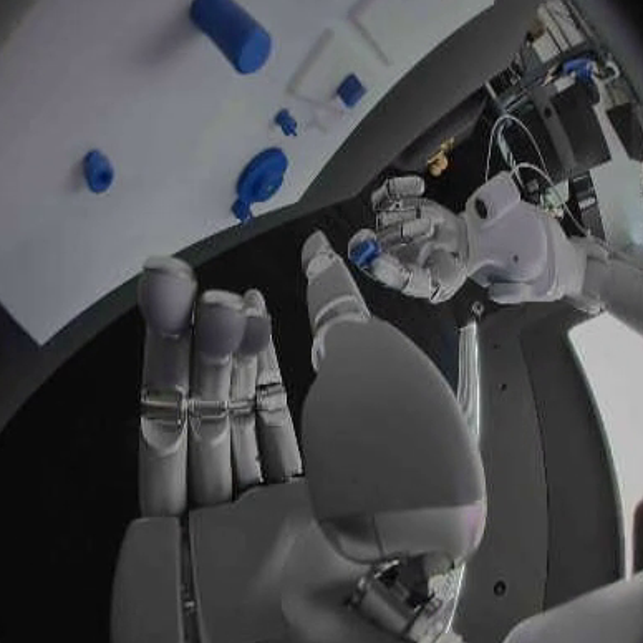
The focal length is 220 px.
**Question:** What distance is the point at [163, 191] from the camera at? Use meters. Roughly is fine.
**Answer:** approx. 0.13 m

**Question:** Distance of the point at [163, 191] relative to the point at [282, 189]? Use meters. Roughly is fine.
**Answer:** approx. 0.18 m

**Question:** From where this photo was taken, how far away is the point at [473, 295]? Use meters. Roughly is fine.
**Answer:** approx. 2.29 m

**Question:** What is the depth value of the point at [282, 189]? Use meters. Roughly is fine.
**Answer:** approx. 0.29 m

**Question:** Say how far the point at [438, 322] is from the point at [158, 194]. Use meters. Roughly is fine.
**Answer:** approx. 2.19 m

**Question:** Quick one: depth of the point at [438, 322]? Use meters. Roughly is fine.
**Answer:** approx. 1.94 m

